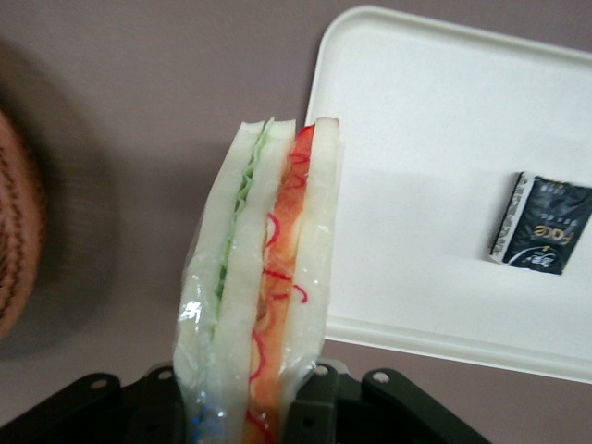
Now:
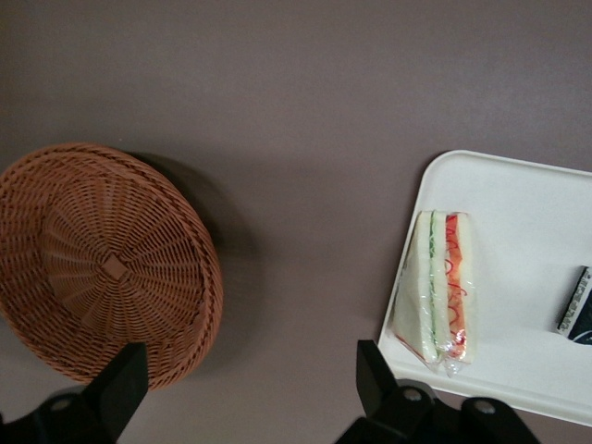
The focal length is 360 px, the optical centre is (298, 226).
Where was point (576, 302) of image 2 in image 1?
[511, 217]
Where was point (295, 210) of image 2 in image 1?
[153, 103]
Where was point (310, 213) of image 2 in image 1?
[174, 106]
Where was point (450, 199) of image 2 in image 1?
[358, 83]
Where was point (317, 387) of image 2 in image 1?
hidden
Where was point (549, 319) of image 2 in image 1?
[480, 244]
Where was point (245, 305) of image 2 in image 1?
[95, 245]
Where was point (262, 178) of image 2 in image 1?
[102, 55]
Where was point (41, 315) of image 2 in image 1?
out of view
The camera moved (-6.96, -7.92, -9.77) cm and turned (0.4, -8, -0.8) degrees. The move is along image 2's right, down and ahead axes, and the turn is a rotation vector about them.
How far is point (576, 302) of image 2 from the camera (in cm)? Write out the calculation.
Same point in image 1: (511, 217)
Lens distortion: small
Without the rotation = (511, 217) rotated by (-0.4, 8, 0.8) degrees = (586, 222)
Disparity in y = 222 − 302 = -80 px
Pixels from centre = 222 − 226 = -4 px
Depth = (focal length × move down − pixels from centre × move ahead) ÷ disparity = (360 × (-7.92) − (-4) × (-9.77)) ÷ (-80) = (-2851.2 − 39.08) ÷ (-80) = -2890.28 ÷ (-80) = 36.1 cm
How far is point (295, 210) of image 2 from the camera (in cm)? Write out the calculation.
Same point in image 1: (153, 103)
Lens distortion: small
Without the rotation = (153, 103) rotated by (-0.4, 8, 0.8) degrees = (211, 110)
Disparity in y = 110 − 210 = -100 px
Pixels from centre = 110 − 226 = -116 px
Depth = (focal length × move down − pixels from centre × move ahead) ÷ disparity = (360 × (-7.92) − (-116) × (-9.77)) ÷ (-100) = (-2851.2 − 1133.32) ÷ (-100) = -3984.52 ÷ (-100) = 39.8 cm
